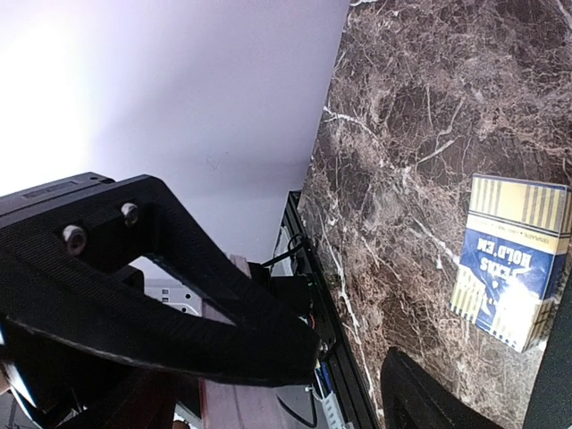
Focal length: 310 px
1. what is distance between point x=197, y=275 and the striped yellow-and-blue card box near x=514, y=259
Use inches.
6.2 inches
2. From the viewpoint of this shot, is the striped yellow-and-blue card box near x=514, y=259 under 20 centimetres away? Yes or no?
yes
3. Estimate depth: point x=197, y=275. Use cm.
8.3 centimetres
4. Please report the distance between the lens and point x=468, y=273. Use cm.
16.3 centimetres
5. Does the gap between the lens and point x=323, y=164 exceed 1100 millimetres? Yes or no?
no
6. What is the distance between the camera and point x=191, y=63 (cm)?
40.8 centimetres
